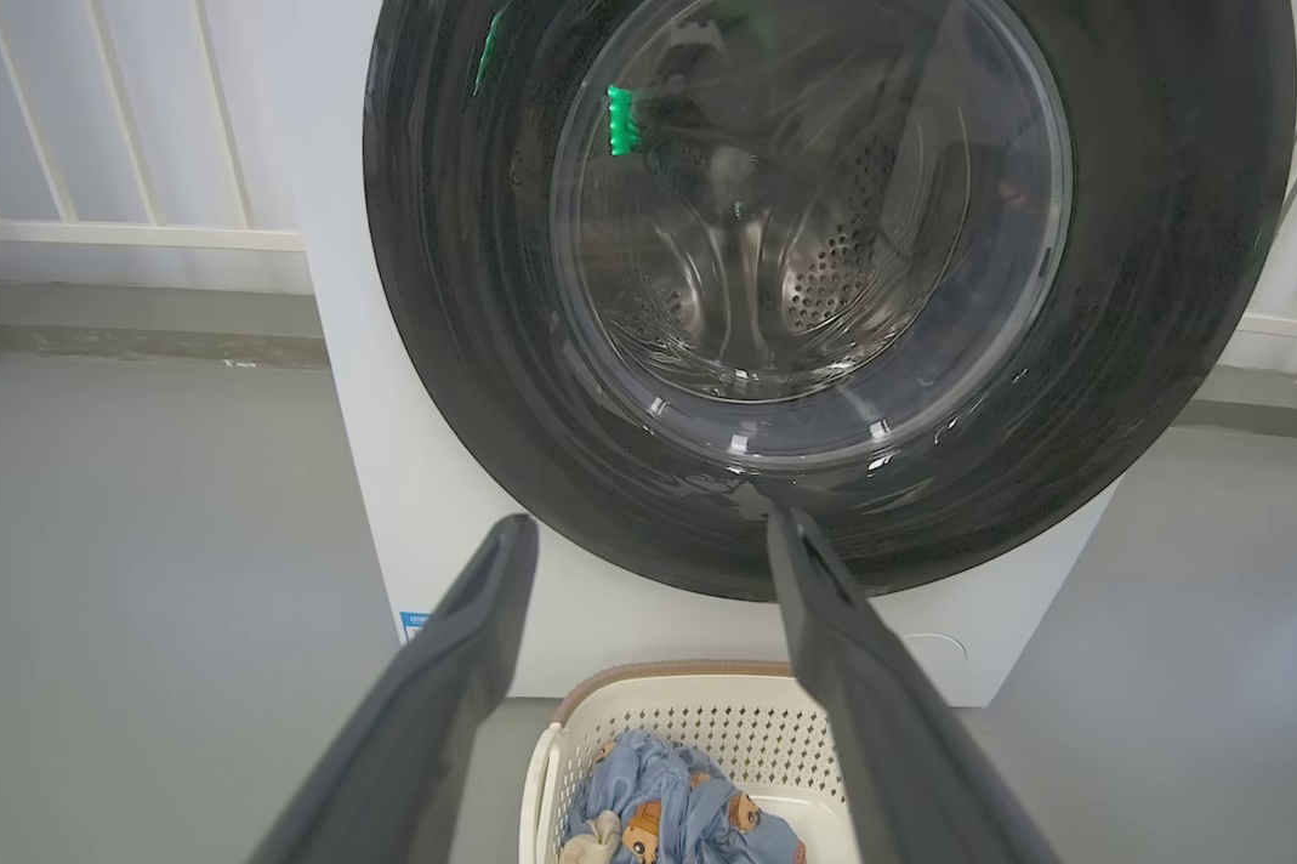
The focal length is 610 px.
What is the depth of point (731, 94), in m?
0.330
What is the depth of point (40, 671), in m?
0.568
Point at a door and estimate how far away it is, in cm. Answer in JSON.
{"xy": [1168, 305], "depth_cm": 30.4}
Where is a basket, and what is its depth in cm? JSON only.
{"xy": [671, 692], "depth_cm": 48.3}
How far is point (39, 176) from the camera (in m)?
1.037
